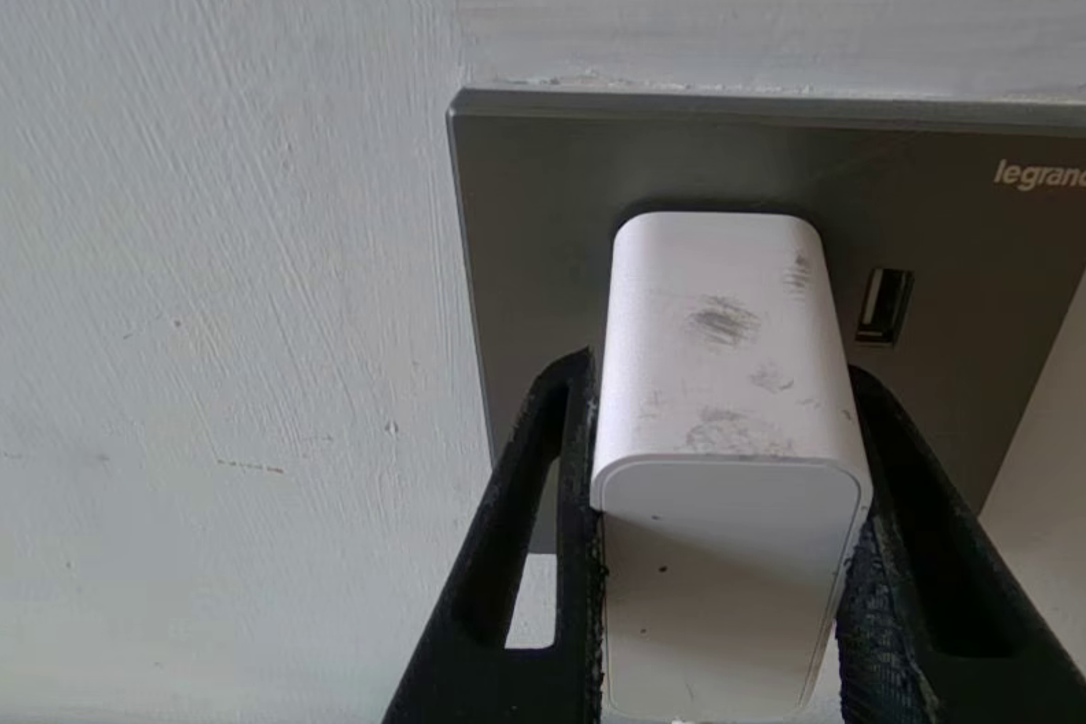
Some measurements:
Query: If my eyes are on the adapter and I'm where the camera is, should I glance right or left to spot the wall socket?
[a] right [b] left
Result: [a]
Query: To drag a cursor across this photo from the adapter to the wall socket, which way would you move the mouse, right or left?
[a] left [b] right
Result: [b]
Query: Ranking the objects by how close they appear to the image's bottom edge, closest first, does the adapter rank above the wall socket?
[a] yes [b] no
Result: [a]
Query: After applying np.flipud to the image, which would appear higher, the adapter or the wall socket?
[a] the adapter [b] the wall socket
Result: [a]
